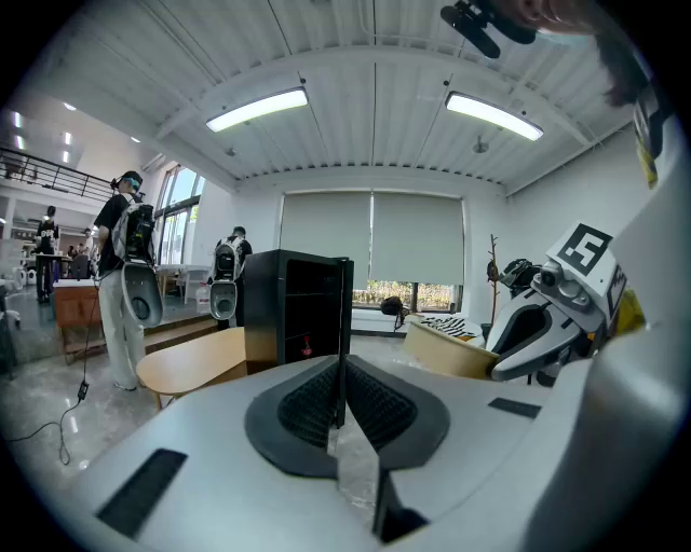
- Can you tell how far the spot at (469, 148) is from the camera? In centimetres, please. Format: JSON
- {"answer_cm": 152.6}
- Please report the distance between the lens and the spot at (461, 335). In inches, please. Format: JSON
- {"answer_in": 64.9}
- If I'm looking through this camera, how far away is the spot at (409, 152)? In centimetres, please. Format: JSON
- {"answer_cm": 190.2}
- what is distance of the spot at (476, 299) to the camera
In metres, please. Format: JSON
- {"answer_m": 2.252}
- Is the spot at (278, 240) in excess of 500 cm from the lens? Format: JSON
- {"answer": false}
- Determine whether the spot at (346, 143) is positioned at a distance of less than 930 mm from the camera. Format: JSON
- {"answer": false}
